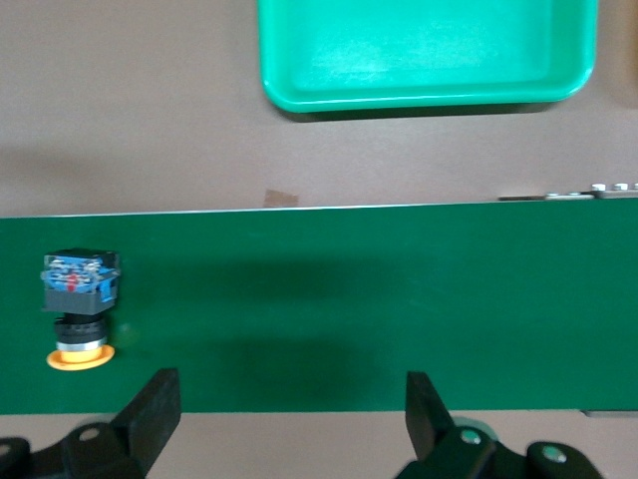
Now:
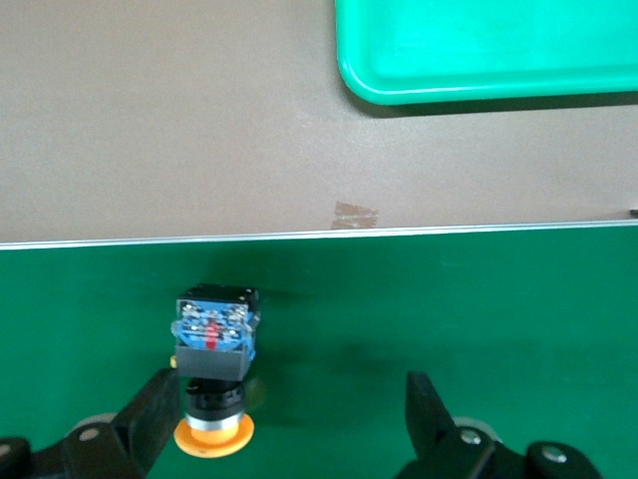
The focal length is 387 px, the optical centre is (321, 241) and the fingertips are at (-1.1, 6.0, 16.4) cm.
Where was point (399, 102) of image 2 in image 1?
[308, 110]
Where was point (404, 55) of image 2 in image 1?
[317, 73]
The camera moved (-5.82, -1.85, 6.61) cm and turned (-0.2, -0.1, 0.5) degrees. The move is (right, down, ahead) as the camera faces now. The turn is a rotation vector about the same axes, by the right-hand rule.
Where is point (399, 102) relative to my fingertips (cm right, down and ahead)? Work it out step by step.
Same point in image 1: (308, 110)
Lens distortion: small
Corrected for the turn = (308, 110) rotated by (0.2, 0.1, -0.5) degrees = (308, 109)
Parallax in x = 308 - 399 = -91 px
Pixels from centre = 308 - 321 = -13 px
Depth = (focal length * move right - pixels from centre * move ahead) / parallax = (387 * (-5.82) - (-13) * 6.61) / (-91) = (-2252.34 - (-85.93)) / (-91) = -2166.41 / (-91) = 23.8 cm
Right of the camera = (x - centre x) * depth / focal length = (399 - 321) * 23.8 / 387 = 4.8 cm
Down from the camera = (y - centre y) * depth / focal length = (102 - 241) * 23.8 / 387 = -8.5 cm
From the fingertips = (right, down, depth) - fingertips = (4.8, -8.5, 23.8) - (-1.1, 6.0, 16.4) = (5.9, -14.5, 7.4) cm
Between the fingers? no
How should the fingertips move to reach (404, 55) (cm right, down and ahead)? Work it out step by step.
Same point in image 1: (317, 73)
Lens distortion: small
Corrected for the turn = (317, 73) rotated by (0.2, 0.1, -0.5) degrees = (316, 71)
Parallax in x = 316 - 404 = -88 px
Pixels from centre = 316 - 321 = -5 px
Depth = (focal length * move right - pixels from centre * move ahead) / parallax = (387 * (-5.82) - (-5) * 6.61) / (-88) = (-2252.34 - (-33.05)) / (-88) = -2219.29 / (-88) = 25.2 cm
Right of the camera = (x - centre x) * depth / focal length = (404 - 321) * 25.2 / 387 = 5.4 cm
Down from the camera = (y - centre y) * depth / focal length = (55 - 241) * 25.2 / 387 = -12.1 cm
From the fingertips = (right, down, depth) - fingertips = (5.4, -12.1, 25.2) - (-1.1, 6.0, 16.4) = (6.5, -18.1, 8.8) cm
Between the fingers? no
